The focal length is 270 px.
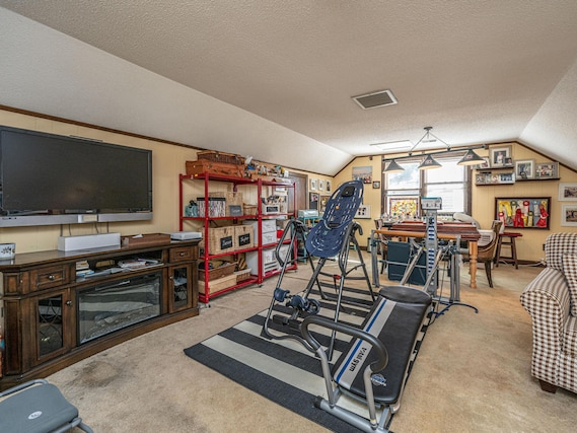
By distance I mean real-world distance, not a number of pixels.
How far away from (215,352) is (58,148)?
2350 mm

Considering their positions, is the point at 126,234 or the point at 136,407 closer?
the point at 136,407

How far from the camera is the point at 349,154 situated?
715 cm

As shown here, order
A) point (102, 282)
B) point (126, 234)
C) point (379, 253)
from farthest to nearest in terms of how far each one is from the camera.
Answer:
point (379, 253)
point (126, 234)
point (102, 282)

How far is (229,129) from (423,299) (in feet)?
11.2

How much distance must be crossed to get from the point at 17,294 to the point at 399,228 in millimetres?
4417

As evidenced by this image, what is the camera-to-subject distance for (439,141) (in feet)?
18.4

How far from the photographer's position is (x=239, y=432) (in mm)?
1570

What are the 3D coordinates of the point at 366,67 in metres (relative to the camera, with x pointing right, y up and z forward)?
(0.76, 1.44, 2.59)

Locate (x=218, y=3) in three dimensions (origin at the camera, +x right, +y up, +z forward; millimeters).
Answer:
(-453, 1396, 1798)

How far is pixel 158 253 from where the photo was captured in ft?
10.4

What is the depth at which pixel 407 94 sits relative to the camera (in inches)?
127

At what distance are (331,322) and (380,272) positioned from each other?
161 inches

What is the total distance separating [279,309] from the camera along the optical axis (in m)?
3.40

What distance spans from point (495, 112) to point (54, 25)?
5.03 m

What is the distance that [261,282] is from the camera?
4317 mm

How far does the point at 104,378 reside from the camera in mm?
2100

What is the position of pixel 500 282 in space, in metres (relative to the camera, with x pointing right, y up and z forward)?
(3.52, -1.09, 4.33)

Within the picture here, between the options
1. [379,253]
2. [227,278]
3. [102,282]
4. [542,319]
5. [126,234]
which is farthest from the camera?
[379,253]

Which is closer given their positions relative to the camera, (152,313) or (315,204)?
(152,313)

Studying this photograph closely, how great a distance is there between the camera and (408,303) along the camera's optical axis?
2.53m

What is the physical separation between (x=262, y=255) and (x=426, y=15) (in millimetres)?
3616

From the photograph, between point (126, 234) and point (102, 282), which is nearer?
point (102, 282)
